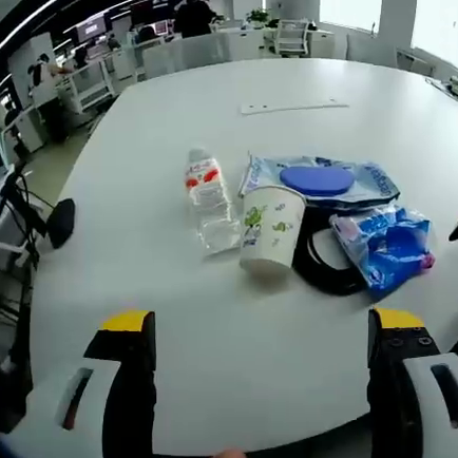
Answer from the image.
**Question:** If the paper cup were knocked directly away from the blue plastic packet seen at (383, 241), would it slide toward the right or left edge of the picture?
[A] left
[B] right
**Answer:** [A]

**Question:** To narrow the gap between the blue plastic packet seen at (383, 241) and the paper cup by nudging only the paper cup, which side of the paper cup do you touch, left or right, in the camera's view?
[A] right
[B] left
**Answer:** [B]

